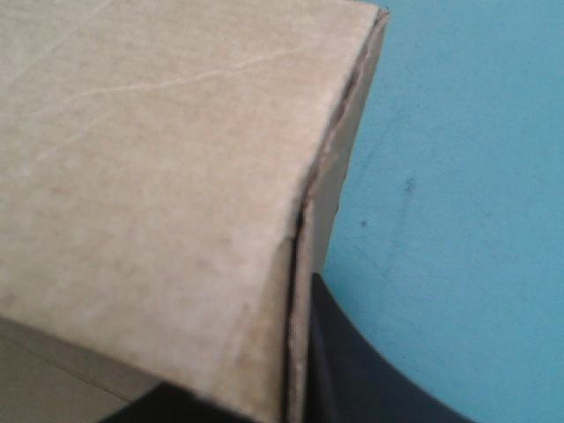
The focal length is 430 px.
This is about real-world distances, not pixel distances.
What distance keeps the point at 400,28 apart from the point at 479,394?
0.242m

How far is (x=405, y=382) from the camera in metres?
0.071

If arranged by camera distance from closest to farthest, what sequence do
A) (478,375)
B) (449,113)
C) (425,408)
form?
(425,408) < (478,375) < (449,113)

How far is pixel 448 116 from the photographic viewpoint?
0.941 feet

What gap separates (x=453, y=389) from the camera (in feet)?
0.744

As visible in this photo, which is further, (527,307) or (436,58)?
(436,58)

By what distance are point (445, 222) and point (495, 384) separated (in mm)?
89

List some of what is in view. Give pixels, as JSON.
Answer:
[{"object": "narrower strip", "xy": [334, 185]}]

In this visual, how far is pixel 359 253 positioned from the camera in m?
0.260

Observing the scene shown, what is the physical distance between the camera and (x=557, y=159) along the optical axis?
0.266m

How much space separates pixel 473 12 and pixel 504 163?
121 mm

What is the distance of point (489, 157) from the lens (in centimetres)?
27.2

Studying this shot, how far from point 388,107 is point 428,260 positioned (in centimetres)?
10.6

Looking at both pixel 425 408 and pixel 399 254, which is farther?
pixel 399 254

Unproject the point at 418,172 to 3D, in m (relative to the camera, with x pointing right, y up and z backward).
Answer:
(0.086, 0.012, -0.275)

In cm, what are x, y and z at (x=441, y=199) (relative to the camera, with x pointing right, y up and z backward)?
(9.7, -0.5, -26.6)

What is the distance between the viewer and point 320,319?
9.3 centimetres

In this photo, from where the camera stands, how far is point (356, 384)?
7.0 cm
